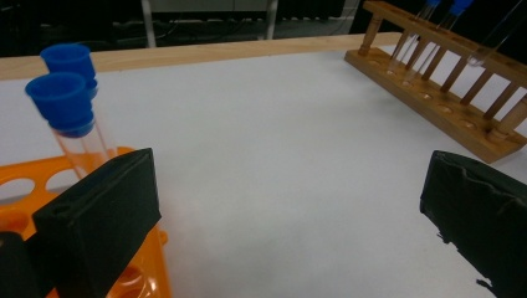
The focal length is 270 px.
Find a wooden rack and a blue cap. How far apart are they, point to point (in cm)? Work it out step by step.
Wooden rack: pixel (487, 135), depth ≈ 28.6 cm
Blue cap: pixel (57, 91), depth ≈ 9.2 cm
Difference across the image ≈ 31.0 cm
Depth difference = 28.6 - 9.2 = 19.4 cm
Total distance = √(difference across the image² + depth difference²) = √(31.0² + 19.4²) = 36.6 cm
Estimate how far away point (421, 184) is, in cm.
24.6
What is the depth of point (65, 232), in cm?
5.3
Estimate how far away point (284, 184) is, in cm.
22.6
